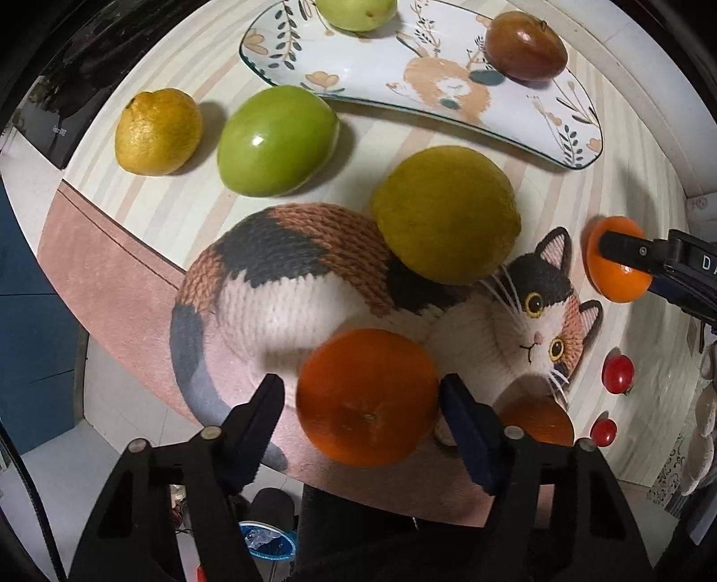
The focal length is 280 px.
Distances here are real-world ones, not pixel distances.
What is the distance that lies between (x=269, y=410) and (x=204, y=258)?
9.5cm

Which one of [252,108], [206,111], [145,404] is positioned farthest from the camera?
[145,404]

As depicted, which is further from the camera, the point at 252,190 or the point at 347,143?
the point at 347,143

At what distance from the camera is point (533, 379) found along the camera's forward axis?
0.153m

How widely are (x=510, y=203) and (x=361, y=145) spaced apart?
93 millimetres

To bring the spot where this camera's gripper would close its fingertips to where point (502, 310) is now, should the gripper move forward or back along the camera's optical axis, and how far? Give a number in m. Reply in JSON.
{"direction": "forward", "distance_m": 0.019}

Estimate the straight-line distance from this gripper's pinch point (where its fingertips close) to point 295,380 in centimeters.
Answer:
3.8

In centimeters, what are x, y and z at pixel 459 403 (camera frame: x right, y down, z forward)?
(3.6, 3.6, 9.2)

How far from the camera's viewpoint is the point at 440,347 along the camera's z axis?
5.81 inches

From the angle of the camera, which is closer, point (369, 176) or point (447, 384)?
point (447, 384)

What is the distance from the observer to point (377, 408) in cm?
9.5

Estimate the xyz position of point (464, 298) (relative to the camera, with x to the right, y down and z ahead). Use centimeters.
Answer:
(5.8, -0.3, 14.8)

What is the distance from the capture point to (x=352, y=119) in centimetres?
13.9

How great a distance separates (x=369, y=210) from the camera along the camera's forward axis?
0.467ft

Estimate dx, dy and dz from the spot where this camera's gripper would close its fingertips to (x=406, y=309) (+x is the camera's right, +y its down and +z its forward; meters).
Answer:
(0.025, -0.032, 0.015)

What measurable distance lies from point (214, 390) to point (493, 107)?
25.7 centimetres

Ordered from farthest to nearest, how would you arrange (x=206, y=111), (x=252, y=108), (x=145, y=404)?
1. (x=145, y=404)
2. (x=206, y=111)
3. (x=252, y=108)

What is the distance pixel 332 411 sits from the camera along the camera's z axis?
97 millimetres

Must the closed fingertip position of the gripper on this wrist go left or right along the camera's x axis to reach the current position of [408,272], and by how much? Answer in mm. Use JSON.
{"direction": "right", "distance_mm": 26}

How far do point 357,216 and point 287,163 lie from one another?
0.166 ft

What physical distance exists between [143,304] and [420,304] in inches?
6.73

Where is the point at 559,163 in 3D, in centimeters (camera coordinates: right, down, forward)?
(12.3, -8.7, 12.0)

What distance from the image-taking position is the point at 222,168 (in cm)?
10.2

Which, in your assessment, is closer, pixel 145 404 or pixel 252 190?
pixel 252 190

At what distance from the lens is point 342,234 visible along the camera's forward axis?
14.2 cm

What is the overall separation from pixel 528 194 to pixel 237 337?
202mm

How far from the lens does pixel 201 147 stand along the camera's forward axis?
0.134 metres
